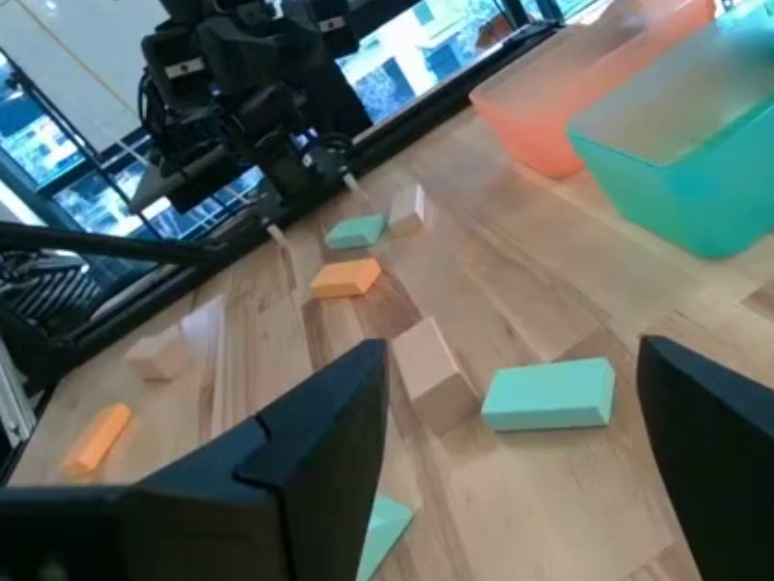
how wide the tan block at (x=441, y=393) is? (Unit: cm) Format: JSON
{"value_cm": 3.0}
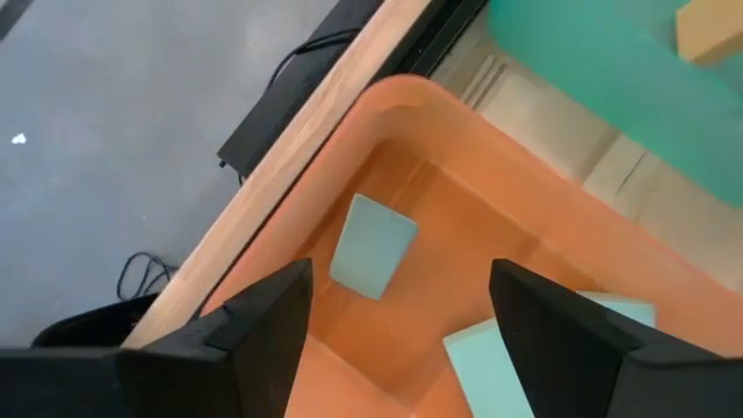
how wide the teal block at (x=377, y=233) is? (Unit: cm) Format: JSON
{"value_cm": 2.8}
